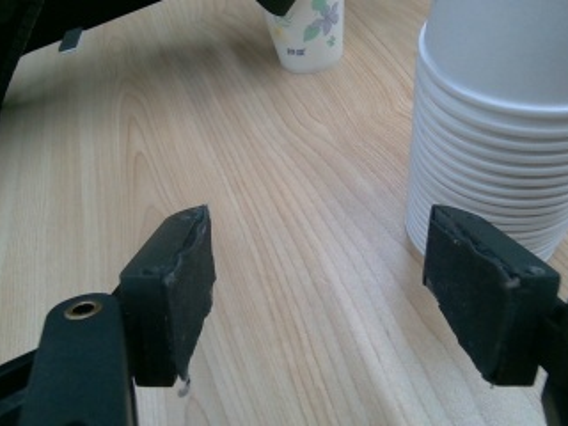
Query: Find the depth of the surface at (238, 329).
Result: 19.1 cm
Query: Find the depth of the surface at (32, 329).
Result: 21.7 cm
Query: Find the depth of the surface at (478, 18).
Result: 9.9 cm
